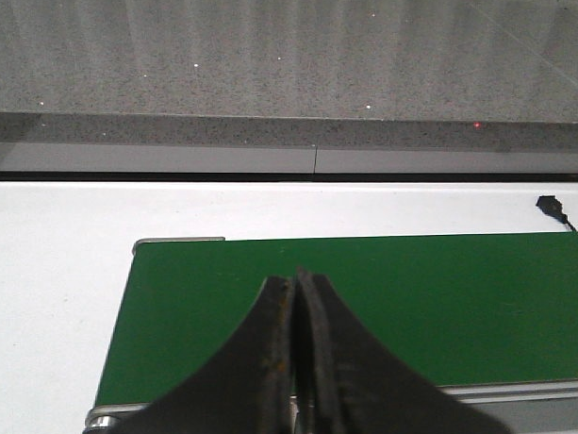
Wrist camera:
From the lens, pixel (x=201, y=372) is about 75mm away.
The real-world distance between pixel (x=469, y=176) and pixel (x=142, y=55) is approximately 501mm.
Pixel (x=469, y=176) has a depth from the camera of 635mm.
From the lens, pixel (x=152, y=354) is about 329mm away.
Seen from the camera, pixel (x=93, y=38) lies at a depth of 726mm.
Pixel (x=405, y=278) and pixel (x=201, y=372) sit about 339mm from each other.
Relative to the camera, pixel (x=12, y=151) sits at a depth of 575mm.
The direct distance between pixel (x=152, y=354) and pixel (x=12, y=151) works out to 389mm.
